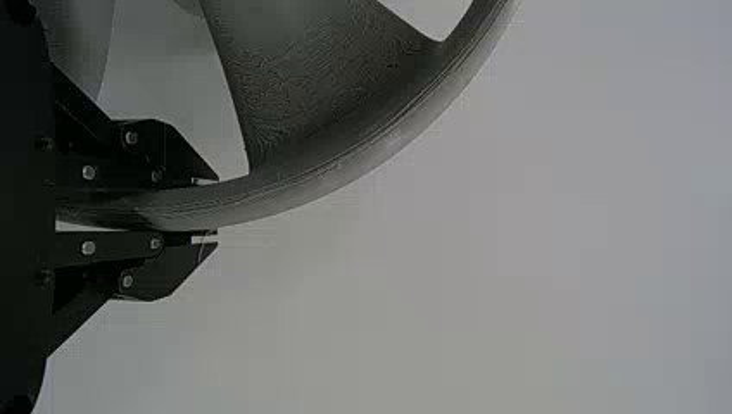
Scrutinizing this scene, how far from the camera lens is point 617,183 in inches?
9.78

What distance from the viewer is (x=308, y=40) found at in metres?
0.13

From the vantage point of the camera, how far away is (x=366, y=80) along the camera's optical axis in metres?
0.13

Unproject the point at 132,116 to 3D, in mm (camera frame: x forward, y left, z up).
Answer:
(246, 157, 63)

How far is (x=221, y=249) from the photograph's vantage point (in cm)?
24.5

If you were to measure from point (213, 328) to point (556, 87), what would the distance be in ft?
0.92

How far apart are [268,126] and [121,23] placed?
19.7 cm

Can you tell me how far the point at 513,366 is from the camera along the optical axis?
0.25m

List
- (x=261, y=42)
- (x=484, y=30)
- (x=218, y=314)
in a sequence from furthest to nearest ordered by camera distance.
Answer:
(x=218, y=314)
(x=261, y=42)
(x=484, y=30)

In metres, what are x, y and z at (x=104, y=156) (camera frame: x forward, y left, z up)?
(0.112, 0.080, 0.016)

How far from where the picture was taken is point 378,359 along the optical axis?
24.5 centimetres

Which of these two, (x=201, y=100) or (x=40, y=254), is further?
(x=201, y=100)

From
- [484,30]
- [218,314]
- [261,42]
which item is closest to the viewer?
[484,30]

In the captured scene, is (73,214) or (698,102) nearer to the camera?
(73,214)

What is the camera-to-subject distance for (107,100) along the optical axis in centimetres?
24.6

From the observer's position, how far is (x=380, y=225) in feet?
0.81

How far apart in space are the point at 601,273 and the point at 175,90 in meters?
0.31

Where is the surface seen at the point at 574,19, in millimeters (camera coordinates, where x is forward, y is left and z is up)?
(249, -139, 129)

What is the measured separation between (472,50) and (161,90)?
0.22m

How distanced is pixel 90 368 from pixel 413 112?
271 mm

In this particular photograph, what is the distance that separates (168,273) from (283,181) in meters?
0.05

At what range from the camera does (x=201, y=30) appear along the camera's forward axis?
24.7 centimetres

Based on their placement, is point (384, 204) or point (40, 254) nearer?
point (40, 254)
